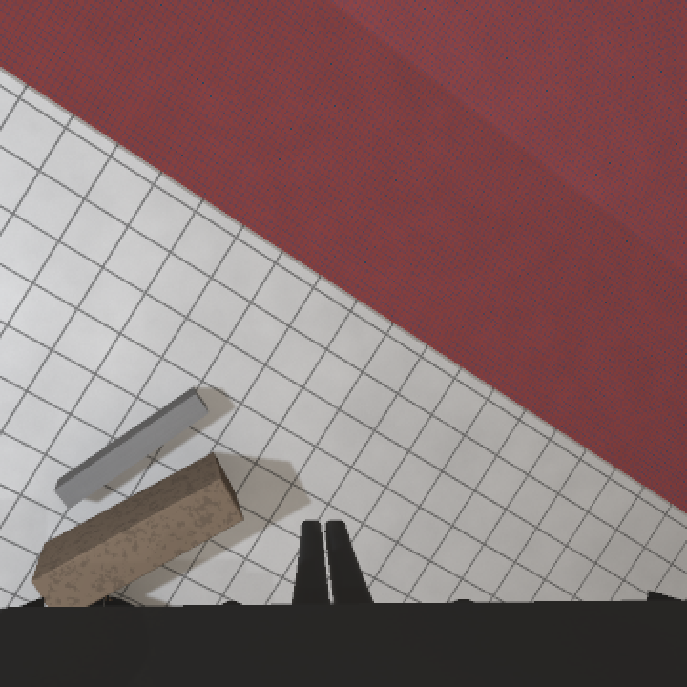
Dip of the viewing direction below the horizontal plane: 73°
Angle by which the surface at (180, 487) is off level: 90°
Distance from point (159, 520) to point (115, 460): 5 cm
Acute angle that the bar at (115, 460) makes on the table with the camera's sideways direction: 32°
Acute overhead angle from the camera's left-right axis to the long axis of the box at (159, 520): 26°
